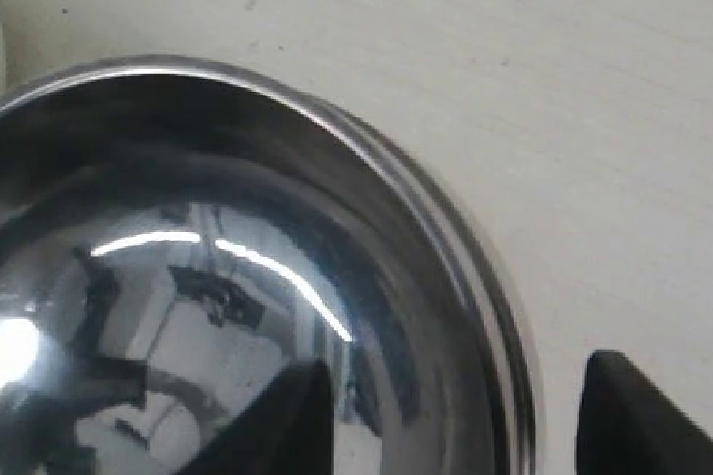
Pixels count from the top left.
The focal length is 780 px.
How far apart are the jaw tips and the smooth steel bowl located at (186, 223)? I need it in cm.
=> ~7.0 centimeters
